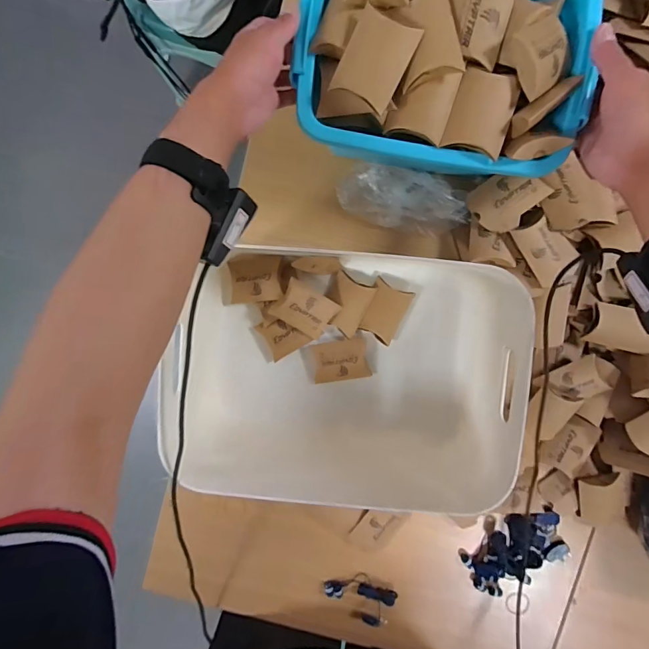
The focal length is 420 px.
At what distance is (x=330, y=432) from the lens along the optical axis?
1.863 feet

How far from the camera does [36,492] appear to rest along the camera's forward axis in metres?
0.208

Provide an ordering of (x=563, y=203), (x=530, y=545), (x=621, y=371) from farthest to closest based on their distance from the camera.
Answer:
(x=530, y=545), (x=621, y=371), (x=563, y=203)

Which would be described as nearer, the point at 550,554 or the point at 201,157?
the point at 201,157

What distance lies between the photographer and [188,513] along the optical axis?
0.612 metres

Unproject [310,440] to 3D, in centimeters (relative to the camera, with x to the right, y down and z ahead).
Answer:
(-1.9, 15.1, 56.2)

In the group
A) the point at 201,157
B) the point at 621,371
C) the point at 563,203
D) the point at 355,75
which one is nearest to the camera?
the point at 201,157

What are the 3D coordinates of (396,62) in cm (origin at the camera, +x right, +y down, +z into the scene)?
(6.3, -22.8, 34.5)

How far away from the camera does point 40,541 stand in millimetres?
199

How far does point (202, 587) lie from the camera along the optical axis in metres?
0.639

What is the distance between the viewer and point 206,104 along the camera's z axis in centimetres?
30.1

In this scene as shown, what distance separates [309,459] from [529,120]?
0.450 metres

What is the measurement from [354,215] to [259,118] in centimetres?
21.4

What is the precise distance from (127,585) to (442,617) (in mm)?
459

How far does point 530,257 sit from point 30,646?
530 mm

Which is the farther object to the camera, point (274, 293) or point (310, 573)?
point (310, 573)

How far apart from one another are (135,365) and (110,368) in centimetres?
1.9

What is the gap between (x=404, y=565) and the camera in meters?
0.653

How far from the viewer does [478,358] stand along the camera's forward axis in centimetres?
52.4

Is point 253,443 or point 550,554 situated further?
point 550,554

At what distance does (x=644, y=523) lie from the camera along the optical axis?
58.2 centimetres

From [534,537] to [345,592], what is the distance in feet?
0.926

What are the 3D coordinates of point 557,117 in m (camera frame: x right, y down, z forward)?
(0.224, -0.200, 0.384)
